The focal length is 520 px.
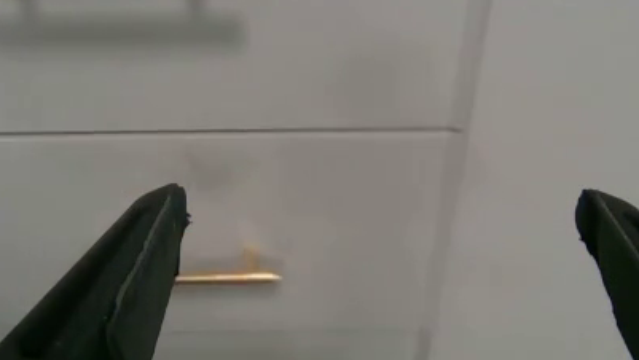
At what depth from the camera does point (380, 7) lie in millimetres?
316

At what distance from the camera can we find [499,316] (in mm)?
548

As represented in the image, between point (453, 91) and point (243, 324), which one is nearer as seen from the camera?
point (453, 91)

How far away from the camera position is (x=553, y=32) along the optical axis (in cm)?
33.0

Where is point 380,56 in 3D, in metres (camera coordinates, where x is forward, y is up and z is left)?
(0.337, 0.079, -0.039)

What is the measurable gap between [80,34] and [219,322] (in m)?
0.312

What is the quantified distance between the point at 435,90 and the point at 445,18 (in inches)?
1.99

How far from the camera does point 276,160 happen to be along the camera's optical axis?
15.34 inches

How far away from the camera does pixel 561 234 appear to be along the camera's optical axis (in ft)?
1.526

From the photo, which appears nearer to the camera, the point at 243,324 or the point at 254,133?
the point at 254,133

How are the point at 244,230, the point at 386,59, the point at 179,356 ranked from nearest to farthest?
1. the point at 386,59
2. the point at 244,230
3. the point at 179,356

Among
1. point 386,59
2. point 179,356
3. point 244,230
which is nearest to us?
point 386,59

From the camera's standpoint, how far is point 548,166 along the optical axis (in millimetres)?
407

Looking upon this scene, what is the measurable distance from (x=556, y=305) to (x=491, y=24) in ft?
1.147

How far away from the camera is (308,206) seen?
42.3 cm

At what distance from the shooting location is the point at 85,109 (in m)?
0.355

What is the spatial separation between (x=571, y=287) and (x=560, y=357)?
0.506 feet

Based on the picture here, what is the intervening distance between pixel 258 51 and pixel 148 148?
11.1 cm

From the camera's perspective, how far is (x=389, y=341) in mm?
570

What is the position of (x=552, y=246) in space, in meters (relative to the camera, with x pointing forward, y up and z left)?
(0.475, -0.062, -0.219)

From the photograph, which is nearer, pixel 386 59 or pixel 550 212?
pixel 386 59

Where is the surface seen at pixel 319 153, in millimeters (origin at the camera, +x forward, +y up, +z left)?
(388, 19, -1)

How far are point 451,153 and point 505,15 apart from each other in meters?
0.110
